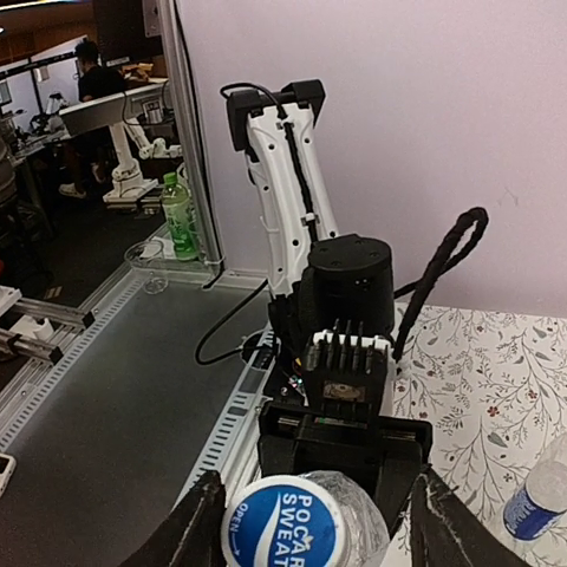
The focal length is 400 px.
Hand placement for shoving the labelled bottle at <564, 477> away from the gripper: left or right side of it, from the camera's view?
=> left
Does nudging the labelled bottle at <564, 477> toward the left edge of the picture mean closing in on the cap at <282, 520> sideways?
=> yes
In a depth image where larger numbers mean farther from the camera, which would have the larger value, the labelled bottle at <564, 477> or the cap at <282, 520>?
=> the labelled bottle
